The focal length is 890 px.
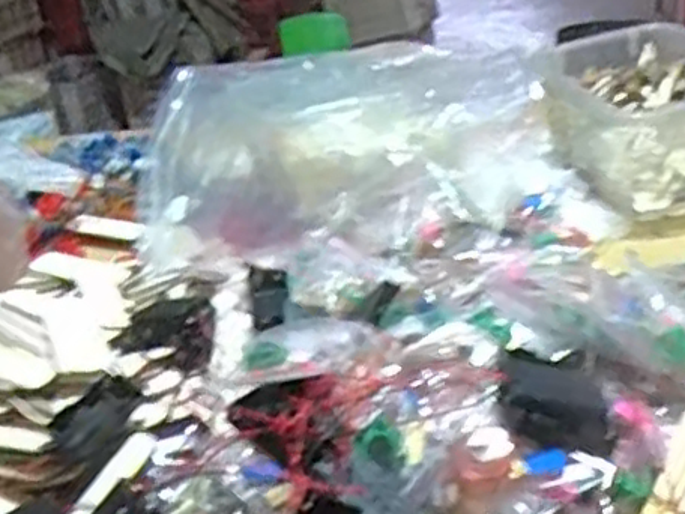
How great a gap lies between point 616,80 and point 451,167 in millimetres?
267

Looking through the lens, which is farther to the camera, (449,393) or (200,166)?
(200,166)

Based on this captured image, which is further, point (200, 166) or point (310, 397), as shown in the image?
point (200, 166)

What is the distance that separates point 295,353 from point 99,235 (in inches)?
19.38

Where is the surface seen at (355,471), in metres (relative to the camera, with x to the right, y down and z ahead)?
(0.007, 0.115, 0.476)

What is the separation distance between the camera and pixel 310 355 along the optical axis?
53.4 centimetres

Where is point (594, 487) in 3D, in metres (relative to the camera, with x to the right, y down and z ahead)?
(0.132, 0.121, 0.462)

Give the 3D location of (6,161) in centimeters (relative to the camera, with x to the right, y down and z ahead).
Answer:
(-34.5, -9.8, 92.0)

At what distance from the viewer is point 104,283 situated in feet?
2.377

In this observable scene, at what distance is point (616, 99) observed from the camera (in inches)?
37.07

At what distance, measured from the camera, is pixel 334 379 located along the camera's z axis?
0.512m

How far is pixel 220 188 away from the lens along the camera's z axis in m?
0.830

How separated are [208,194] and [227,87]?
0.143 meters

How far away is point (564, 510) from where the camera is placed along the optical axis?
0.456 metres

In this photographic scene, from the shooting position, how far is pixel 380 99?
845mm

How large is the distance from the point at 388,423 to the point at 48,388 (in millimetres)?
244

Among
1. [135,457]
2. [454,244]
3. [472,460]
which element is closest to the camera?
[472,460]

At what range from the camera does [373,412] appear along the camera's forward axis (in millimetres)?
500

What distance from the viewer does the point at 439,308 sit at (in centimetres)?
60.0

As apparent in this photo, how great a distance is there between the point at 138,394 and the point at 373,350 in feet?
0.509

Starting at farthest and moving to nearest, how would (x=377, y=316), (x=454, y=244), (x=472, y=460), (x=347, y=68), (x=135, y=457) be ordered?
(x=347, y=68) > (x=454, y=244) > (x=377, y=316) > (x=135, y=457) > (x=472, y=460)

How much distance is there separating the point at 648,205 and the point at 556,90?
0.584 feet
